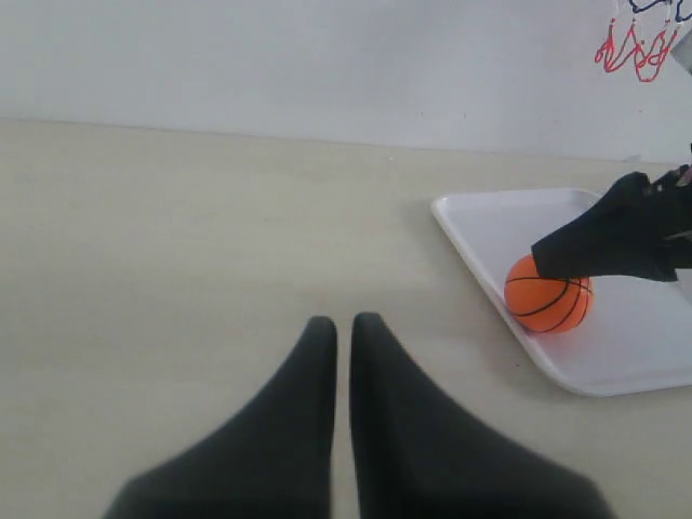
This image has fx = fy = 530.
camera to the white tray at (508, 222) distance pls
Answer in a sentence.

The depth is 55.2 cm.

Now find how far pixel (120, 184) is from pixel (668, 386). Answer in a sentence.

It's about 52.3 cm.

Less than 100 cm from the camera: is that where pixel (388, 72) is?

yes

Need depth of pixel (315, 239) from the camera. Answer in a sentence.

It's roughly 50.2 cm from the lens.

is pixel (668, 386) more distant from the lens than pixel (120, 184)

no

How far apart are the white tray at (508, 222) and pixel (388, 72) in real space, point to point? Tell me briefly.

roughly 23.6 cm

